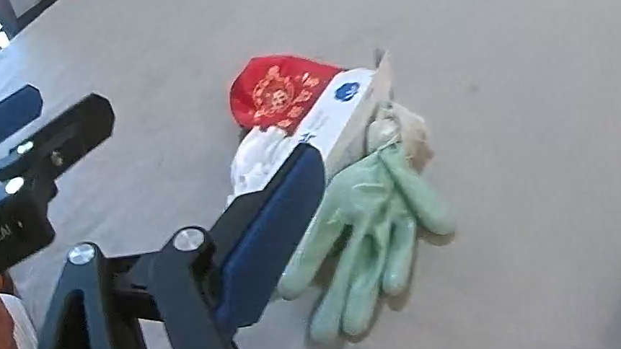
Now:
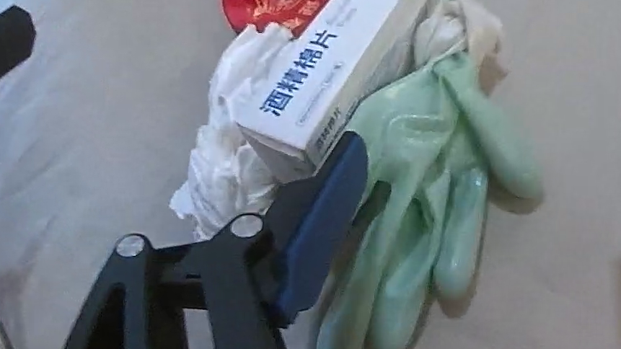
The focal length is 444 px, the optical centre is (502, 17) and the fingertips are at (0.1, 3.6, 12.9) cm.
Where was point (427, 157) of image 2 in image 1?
[374, 209]
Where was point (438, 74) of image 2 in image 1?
[381, 158]
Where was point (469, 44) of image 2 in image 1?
[401, 137]
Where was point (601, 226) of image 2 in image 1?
[499, 251]
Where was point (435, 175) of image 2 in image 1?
[381, 220]
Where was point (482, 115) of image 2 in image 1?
[409, 183]
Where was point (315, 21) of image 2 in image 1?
[301, 126]
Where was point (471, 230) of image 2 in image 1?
[405, 254]
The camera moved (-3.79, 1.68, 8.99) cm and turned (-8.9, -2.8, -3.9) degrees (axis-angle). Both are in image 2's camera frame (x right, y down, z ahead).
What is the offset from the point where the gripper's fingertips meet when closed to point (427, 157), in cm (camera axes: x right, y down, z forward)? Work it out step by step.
Match in image 1: (374, 209)
Lens distortion: too large to triangulate
Estimated depth ~ 13.8 cm
Right of the camera ~ -2.5 cm
Down from the camera ~ 4.6 cm
From the fingertips = (right, down, depth) - fingertips = (-2.5, 4.6, 13.8) - (0.1, 3.6, 12.9) = (-2.6, 1.0, 0.9) cm
Would the fingertips close on that exact spot? maybe
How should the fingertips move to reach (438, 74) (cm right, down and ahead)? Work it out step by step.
Match in image 1: (381, 158)
Lens distortion: too large to triangulate
Estimated depth ~ 16.1 cm
Right of the camera = (x - centre x) * depth / focal length = (438 - 502) * 16.1 / 444 = -2.3 cm
Down from the camera = (y - centre y) * depth / focal length = (74 - 17) * 16.1 / 444 = 2.1 cm
From the fingertips = (right, down, depth) - fingertips = (-2.3, 2.1, 16.1) - (0.1, 3.6, 12.9) = (-2.4, -1.5, 3.2) cm
Would the fingertips close on that exact spot? no
